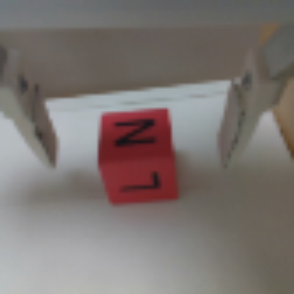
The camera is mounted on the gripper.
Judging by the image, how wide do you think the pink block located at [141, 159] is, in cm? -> 3.1
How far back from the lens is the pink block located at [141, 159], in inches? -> 6.1
